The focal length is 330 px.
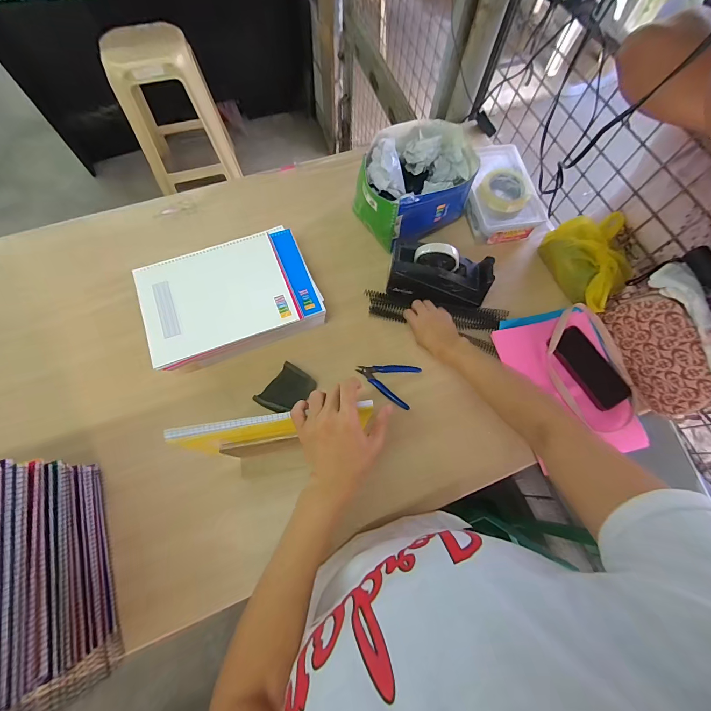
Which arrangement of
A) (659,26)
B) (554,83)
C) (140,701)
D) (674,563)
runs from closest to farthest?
(674,563) < (659,26) < (554,83) < (140,701)

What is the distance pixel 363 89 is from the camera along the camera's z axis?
5.580 ft

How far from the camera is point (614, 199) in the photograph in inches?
27.41

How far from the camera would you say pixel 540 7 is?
697 millimetres

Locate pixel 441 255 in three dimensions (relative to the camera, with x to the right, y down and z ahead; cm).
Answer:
(16.8, -19.4, 64.1)

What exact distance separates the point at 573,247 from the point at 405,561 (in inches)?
28.26

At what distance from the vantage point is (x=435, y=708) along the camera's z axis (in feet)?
0.597

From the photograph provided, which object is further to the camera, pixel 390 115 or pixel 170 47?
pixel 170 47

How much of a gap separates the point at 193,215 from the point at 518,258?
768 mm

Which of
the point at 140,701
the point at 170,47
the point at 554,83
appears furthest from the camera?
the point at 170,47

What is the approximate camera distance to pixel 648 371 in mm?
640

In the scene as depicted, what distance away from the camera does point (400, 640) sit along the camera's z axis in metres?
0.213

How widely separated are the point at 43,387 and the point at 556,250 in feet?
3.824

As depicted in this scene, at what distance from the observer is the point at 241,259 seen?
0.628 meters

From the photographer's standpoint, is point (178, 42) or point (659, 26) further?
point (178, 42)

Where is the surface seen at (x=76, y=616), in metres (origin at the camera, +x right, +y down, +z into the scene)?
(-0.374, 0.349, 0.441)

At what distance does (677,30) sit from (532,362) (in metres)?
0.519

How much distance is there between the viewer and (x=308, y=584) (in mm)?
343

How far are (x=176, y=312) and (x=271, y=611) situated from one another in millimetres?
480

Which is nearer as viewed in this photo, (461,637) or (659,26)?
(461,637)

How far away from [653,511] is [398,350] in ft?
1.569

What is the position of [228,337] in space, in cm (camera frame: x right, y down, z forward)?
(-22.5, -3.2, 58.3)

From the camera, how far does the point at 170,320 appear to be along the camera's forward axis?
1.899 feet
